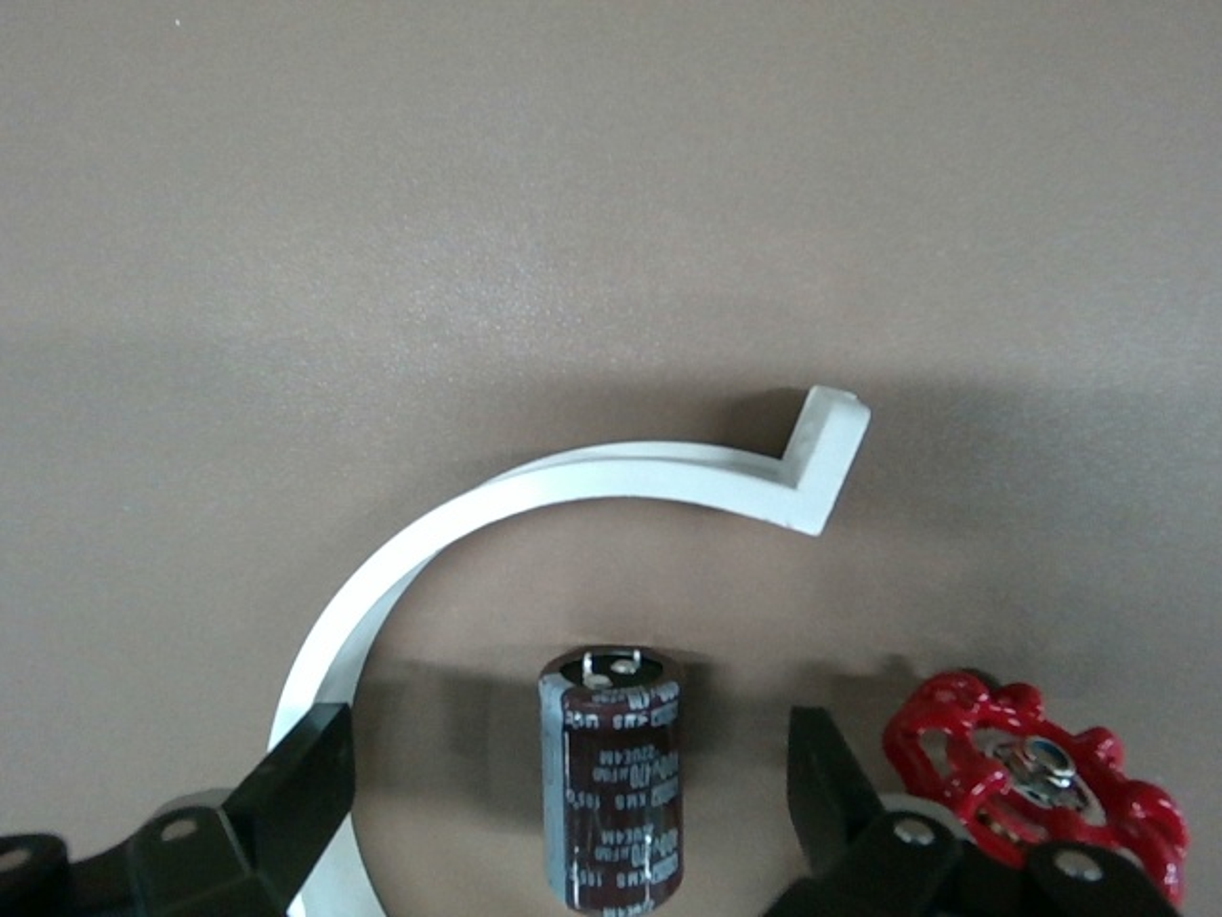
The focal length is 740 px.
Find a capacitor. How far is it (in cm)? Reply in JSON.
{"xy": [608, 698], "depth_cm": 14.3}
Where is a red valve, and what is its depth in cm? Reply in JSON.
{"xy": [978, 749], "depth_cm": 14.1}
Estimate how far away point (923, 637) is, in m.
0.16
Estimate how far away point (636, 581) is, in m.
0.17
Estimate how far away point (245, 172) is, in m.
0.17
